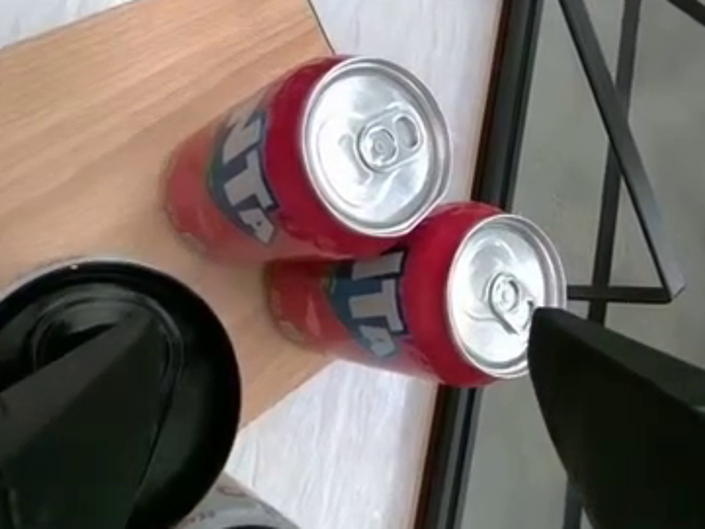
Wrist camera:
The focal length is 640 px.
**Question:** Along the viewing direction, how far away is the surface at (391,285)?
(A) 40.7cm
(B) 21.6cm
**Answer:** (B)

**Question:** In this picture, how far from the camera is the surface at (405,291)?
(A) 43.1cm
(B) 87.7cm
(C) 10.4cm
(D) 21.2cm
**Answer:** (D)

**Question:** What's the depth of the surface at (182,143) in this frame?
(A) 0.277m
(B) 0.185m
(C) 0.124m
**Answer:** (A)

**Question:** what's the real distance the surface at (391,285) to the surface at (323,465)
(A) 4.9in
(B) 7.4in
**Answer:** (B)

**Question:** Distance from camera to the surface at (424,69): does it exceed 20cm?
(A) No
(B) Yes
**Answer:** (B)

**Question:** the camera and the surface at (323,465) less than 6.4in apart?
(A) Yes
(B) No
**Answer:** (B)

